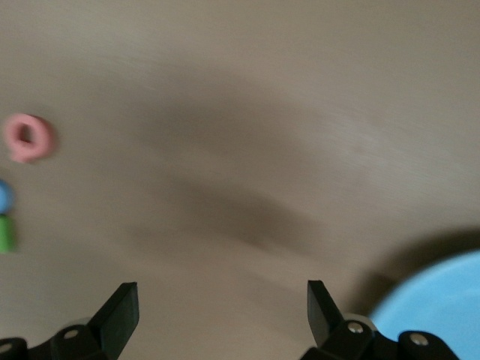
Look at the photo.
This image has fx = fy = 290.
* **distance, fingertips to the blue plate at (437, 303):** 0.144 meters
